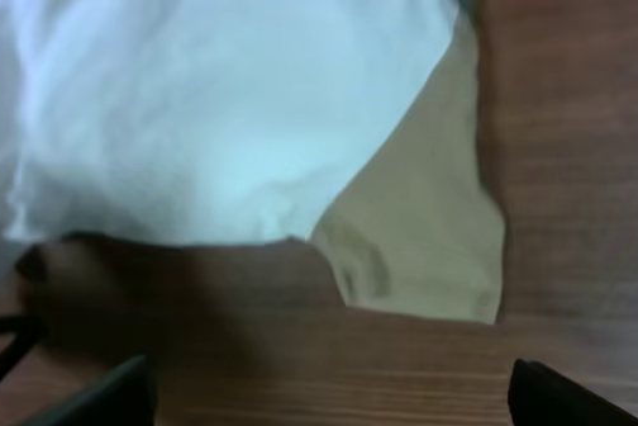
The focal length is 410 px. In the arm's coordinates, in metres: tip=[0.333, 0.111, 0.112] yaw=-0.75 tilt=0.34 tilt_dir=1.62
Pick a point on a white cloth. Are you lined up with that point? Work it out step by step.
White cloth: pixel (194, 114)
Where the gripper would land: (402, 250)
Gap right in the image ≈ -0.119 m
Gap up in the image ≈ 0.070 m
Image right, in the arm's axes = (cos(yaw), sin(yaw)) = (cos(-0.75), sin(-0.75)) = (0.732, -0.682)
Image up, in the arm's axes = (-sin(yaw), cos(yaw)) = (0.682, 0.732)
Move = gap right × image right + gap up × image up = -0.119 × (0.732, -0.682) + 0.070 × (0.682, 0.732) = (-0.039, 0.132) m
Target = tip + move = (0.333, 0.111) + (-0.039, 0.132) = (0.294, 0.243) m
Length of the move = √((-0.039)² + 0.132²) = 0.138 m
Lined up (within 0.02 m)? 0.138 ≥ 0.02, so no
